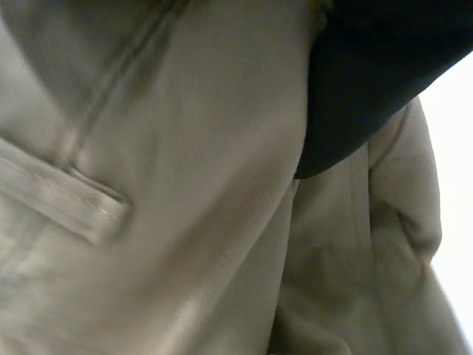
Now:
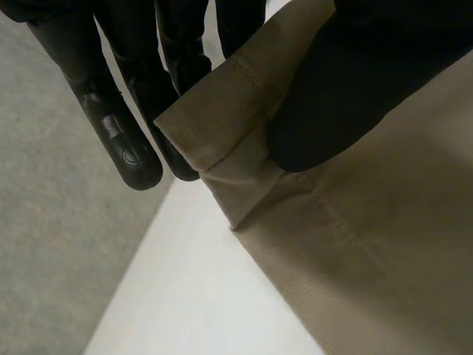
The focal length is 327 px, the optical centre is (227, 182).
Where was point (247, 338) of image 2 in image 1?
out of view
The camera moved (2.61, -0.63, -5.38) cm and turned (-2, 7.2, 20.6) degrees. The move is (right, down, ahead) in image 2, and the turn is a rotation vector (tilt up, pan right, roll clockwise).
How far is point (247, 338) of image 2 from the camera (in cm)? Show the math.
Match in image 1: out of view, so can't triangulate
Depth ≈ 30.3 cm
